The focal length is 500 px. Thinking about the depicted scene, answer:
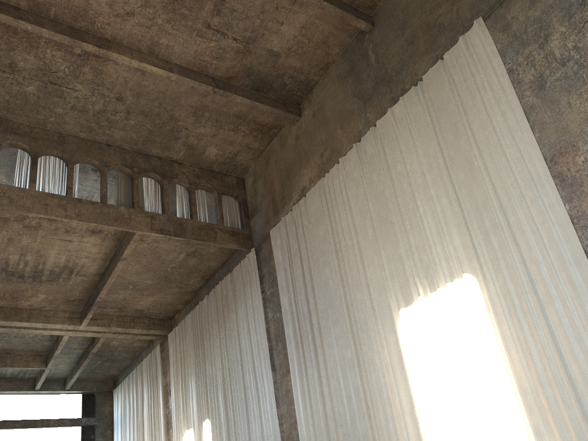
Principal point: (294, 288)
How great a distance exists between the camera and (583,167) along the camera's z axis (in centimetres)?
736

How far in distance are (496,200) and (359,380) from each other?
4.58m

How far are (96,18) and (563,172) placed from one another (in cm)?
998

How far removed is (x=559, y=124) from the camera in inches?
305

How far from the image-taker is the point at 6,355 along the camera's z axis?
22.3 m

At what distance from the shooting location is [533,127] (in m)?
8.11

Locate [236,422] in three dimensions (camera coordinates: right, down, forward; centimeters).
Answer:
(-173, 402, 1517)

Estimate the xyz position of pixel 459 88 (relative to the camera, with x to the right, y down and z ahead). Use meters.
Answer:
(3.05, -3.70, 9.30)

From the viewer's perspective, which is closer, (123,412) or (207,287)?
(207,287)

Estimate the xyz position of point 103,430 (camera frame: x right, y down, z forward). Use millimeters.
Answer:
(-10252, 7605, 27097)

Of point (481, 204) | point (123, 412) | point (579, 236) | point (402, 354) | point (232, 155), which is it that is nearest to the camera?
point (579, 236)

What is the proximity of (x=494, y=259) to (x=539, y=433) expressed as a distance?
9.07 feet

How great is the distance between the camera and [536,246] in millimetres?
7691

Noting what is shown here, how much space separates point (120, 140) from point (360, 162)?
7.32 meters

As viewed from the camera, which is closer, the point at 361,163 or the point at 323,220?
the point at 361,163

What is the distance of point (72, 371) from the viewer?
25.3 m

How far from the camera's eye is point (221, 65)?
12650 mm

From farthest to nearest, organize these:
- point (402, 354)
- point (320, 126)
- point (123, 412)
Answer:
point (123, 412) → point (320, 126) → point (402, 354)

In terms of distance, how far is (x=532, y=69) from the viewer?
8.23m

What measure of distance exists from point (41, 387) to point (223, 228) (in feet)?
54.7

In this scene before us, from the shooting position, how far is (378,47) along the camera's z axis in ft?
38.2

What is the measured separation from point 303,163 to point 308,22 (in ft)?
11.3

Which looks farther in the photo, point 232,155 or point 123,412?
point 123,412
